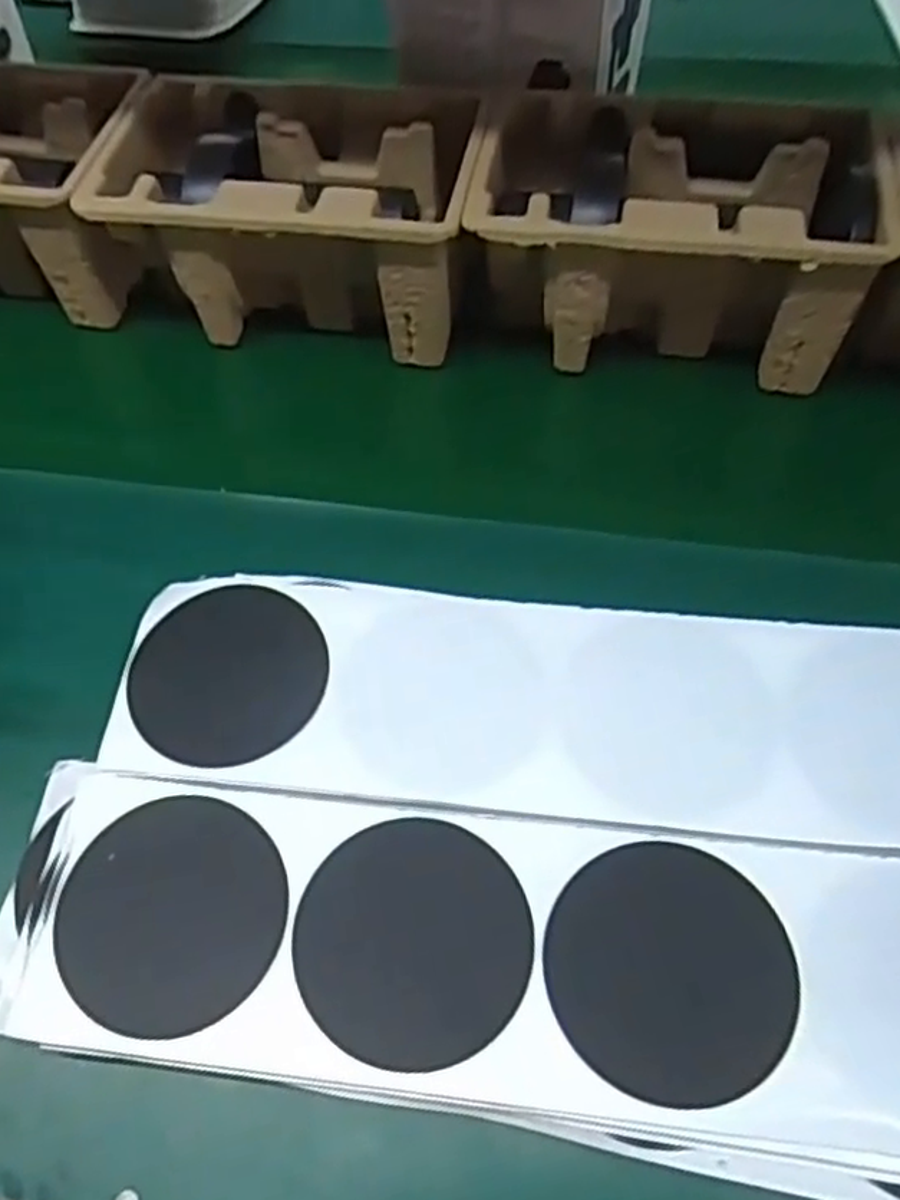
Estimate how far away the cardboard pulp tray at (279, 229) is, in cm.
58.9
